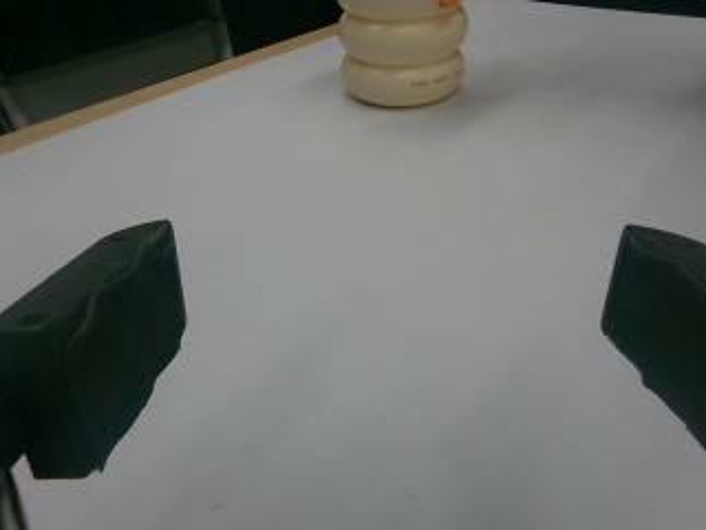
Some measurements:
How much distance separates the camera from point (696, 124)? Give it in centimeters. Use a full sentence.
Measured from the camera, point (696, 124) is 34.1 cm away.

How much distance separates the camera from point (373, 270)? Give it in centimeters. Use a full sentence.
Measured from the camera, point (373, 270) is 23.9 cm away.

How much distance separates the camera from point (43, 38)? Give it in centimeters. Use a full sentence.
Measured from the camera, point (43, 38) is 153.5 cm away.

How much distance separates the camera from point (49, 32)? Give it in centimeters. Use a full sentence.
Measured from the camera, point (49, 32) is 154.0 cm away.

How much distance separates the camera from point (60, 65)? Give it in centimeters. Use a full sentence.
Measured from the camera, point (60, 65) is 156.9 cm away.

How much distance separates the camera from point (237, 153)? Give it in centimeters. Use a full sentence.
Measured from the camera, point (237, 153) is 35.0 cm away.

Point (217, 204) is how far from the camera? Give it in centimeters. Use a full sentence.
Along the camera's viewing axis, point (217, 204) is 29.8 cm out.

